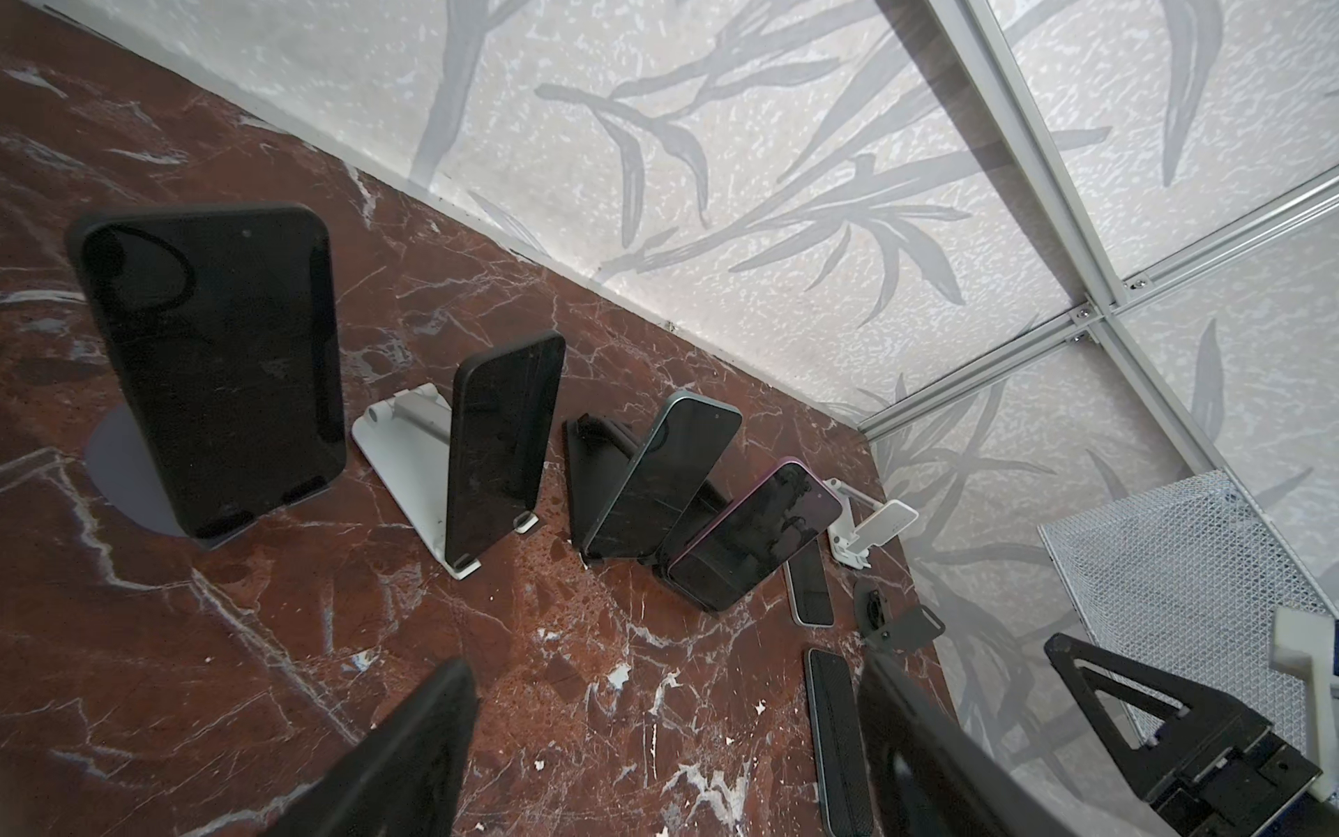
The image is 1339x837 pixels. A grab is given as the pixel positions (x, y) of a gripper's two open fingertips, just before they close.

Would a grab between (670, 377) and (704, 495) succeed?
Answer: No

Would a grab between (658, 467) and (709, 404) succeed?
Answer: No

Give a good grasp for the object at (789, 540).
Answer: [[637, 412], [729, 451]]

